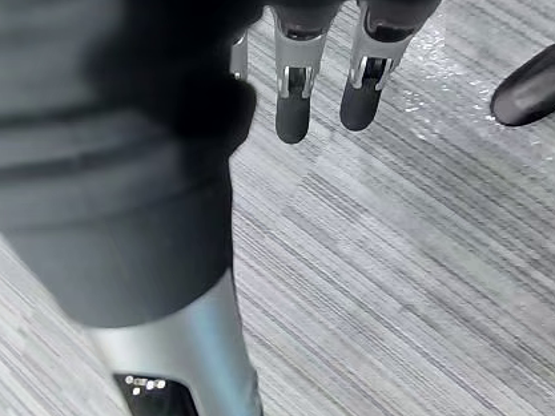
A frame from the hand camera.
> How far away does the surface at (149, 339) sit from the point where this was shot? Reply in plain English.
I'd say 78 millimeters.
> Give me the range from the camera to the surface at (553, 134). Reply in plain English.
Roughly 527 millimeters from the viewpoint.
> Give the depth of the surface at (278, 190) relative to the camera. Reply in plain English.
Looks like 690 millimeters.
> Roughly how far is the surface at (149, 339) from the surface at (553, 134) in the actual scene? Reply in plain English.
Approximately 599 millimeters.
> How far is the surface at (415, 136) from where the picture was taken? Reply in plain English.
Roughly 587 millimeters from the viewpoint.
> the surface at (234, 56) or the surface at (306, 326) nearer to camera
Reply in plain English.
The surface at (234, 56) is closer.
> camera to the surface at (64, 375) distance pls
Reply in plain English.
Roughly 1043 millimeters from the viewpoint.
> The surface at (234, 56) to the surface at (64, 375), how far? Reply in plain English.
Roughly 1173 millimeters.
